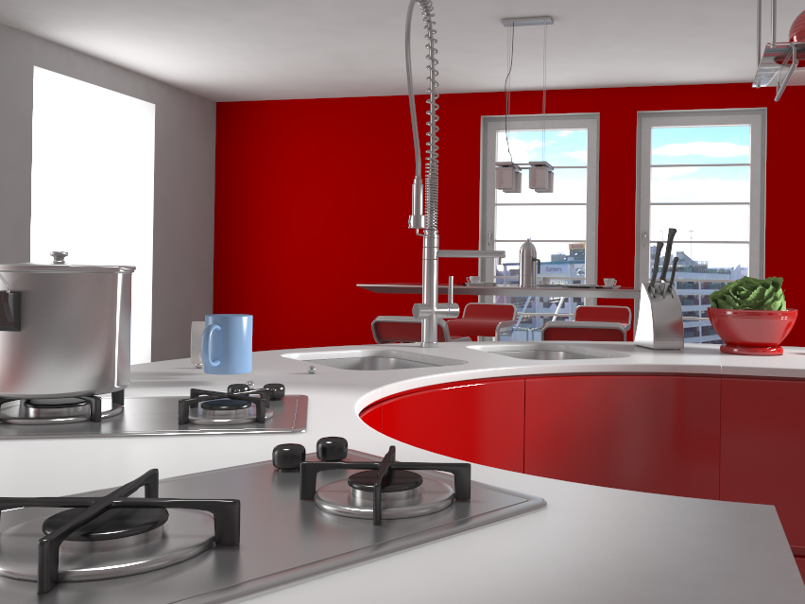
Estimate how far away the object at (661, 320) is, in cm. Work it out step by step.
Endpoints: (644, 283), (644, 347)
True size ≈ 17.7 cm
Size in pixels = 347 − 283 = 64 px
Focal length ≈ 840 px
Depth = focal length × true size ÷ size in pixels = 840 × 17.7 ÷ 64 = 232.3 cm
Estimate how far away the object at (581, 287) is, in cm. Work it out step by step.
Endpoints: (563, 286), (603, 287)
True size ≈ 22.5 cm
Size in pixels = √((603 − 563)² + (287 − 286)²) = 40 px
Depth = focal length × true size ÷ size in pixels = 840 × 22.5 ÷ 40 = 472.5 cm
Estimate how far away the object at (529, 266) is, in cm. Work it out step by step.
Endpoints: (530, 239), (528, 287)
True size ≈ 28.4 cm
Size in pixels = √((530 − 528)² + (287 − 239)²) = 48 px
Depth = focal length × true size ÷ size in pixels = 840 × 28.4 ÷ 48 = 497.0 cm
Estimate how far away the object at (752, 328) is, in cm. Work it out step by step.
Endpoints: (708, 317), (796, 318)
True size ≈ 23.1 cm
Size in pixels = √((796 − 708)² + (318 − 317)²) = 88 px
Depth = focal length × true size ÷ size in pixels = 840 × 23.1 ÷ 88 = 220.5 cm
